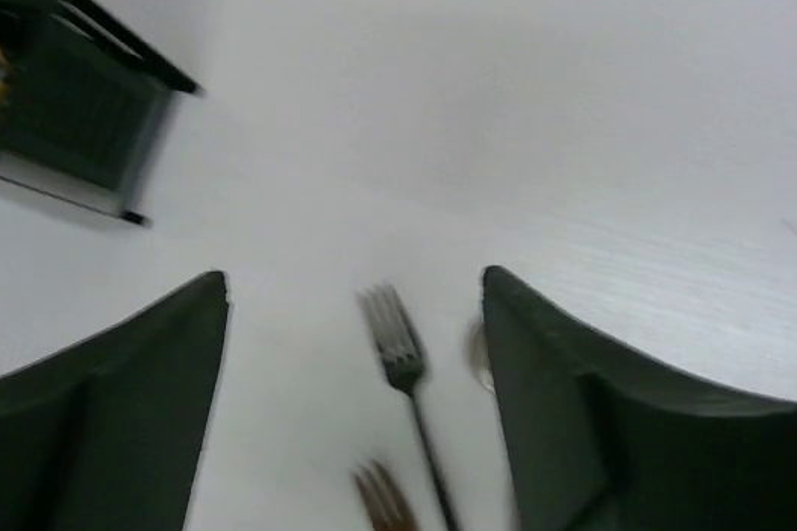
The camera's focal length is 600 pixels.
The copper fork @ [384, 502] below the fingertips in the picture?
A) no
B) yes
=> B
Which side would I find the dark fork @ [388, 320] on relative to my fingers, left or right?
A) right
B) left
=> A
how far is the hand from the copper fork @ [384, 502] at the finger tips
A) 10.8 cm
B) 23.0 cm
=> B
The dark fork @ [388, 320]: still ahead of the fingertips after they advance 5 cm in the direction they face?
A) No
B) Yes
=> B
